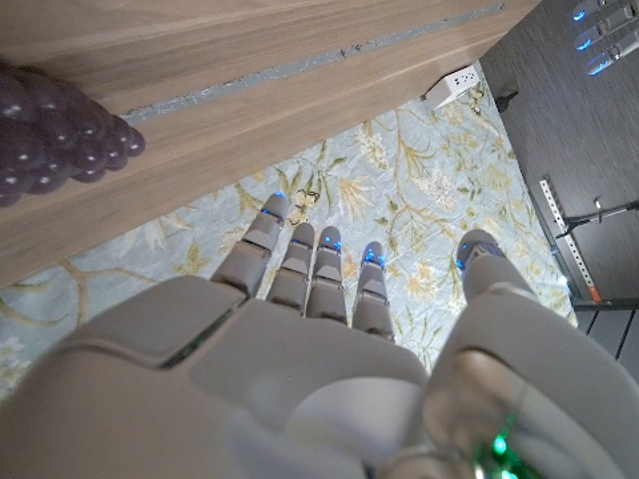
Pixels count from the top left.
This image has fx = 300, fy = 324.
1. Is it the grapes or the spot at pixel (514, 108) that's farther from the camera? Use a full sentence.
Out of the grapes and the spot at pixel (514, 108), the one further from the camera is the spot at pixel (514, 108).
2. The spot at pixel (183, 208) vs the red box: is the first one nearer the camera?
The camera can't see the red box from here.
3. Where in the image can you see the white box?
(457, 87)
